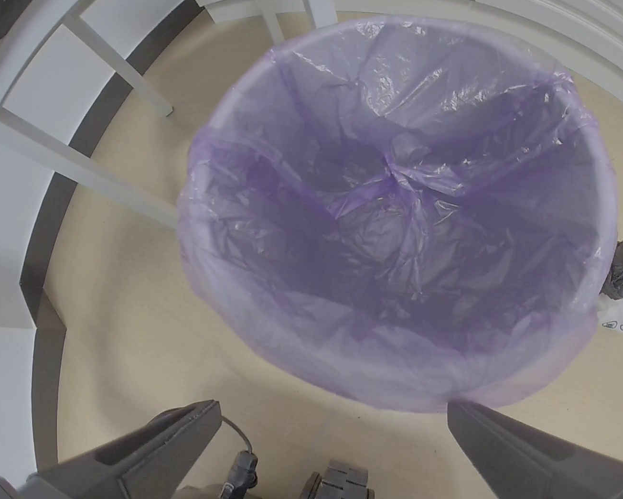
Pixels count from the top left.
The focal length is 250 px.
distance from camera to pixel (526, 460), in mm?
It's roughly 34 millimetres from the lens.

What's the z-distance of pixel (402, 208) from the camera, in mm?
Approximately 189 millimetres.

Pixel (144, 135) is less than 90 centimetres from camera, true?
yep

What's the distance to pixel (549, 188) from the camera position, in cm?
Around 10 centimetres.

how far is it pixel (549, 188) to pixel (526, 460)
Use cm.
14 centimetres

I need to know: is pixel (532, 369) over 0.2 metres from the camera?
nope

